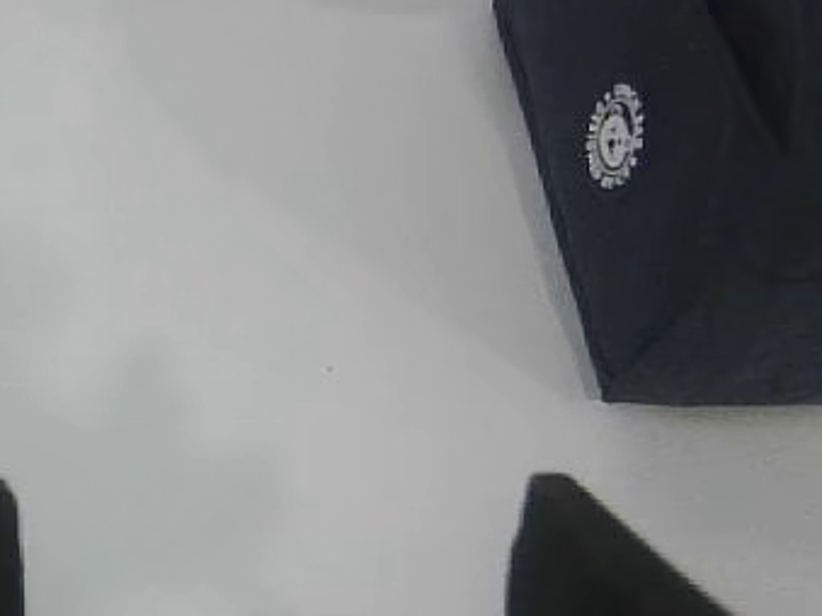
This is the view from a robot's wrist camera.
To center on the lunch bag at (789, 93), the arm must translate right.
